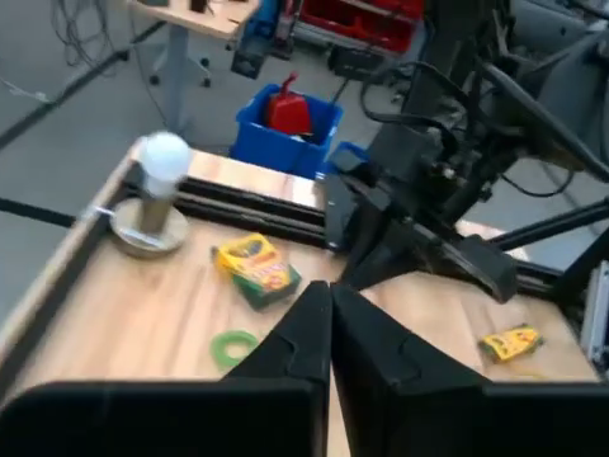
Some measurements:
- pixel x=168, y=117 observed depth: 2.34 meters.
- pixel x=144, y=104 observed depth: 2.52 meters.
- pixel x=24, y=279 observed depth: 1.39 meters.
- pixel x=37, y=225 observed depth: 1.58 meters.
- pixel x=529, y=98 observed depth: 0.26 meters.
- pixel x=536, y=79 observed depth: 0.26 meters.
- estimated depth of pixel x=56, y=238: 1.57 meters.
